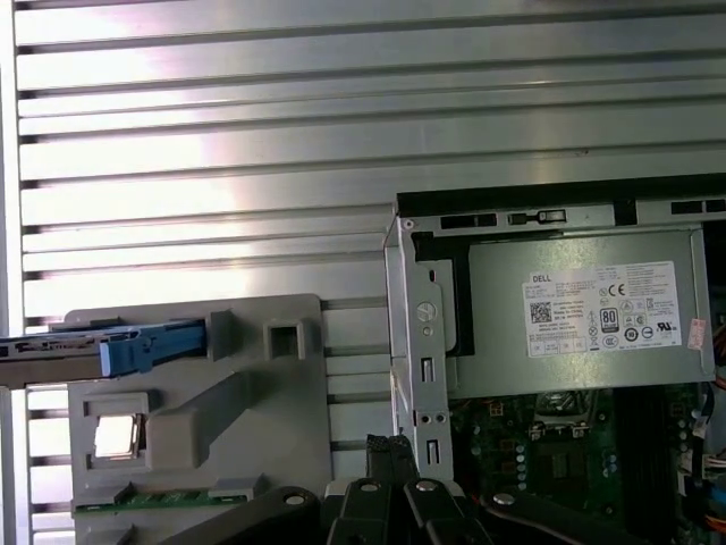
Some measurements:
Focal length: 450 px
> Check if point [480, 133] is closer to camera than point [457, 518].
no
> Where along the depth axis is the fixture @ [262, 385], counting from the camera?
It's about 37.3 cm away.
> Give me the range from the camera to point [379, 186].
38.4 cm from the camera.
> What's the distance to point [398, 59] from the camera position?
Depth: 38.6 cm.
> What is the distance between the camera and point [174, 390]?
About 37.3 cm.
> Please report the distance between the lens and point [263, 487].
Its depth is about 36.7 cm.
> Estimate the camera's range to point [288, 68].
Its depth is about 38.7 cm.
